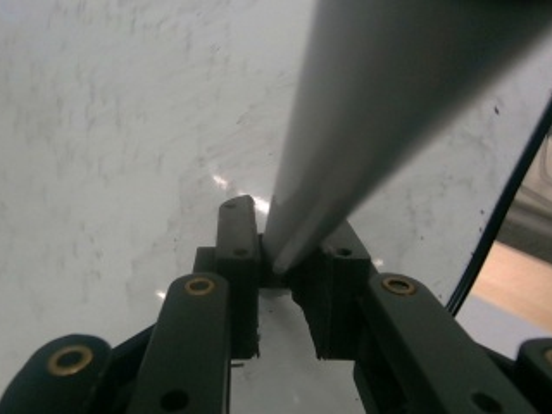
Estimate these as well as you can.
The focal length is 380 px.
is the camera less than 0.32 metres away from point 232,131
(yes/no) Yes
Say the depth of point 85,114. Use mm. 171 millimetres
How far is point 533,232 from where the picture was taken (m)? 1.353 metres
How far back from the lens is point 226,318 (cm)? 6.4 centimetres
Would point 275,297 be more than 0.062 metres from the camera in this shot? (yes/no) Yes
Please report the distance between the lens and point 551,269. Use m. 0.330 metres
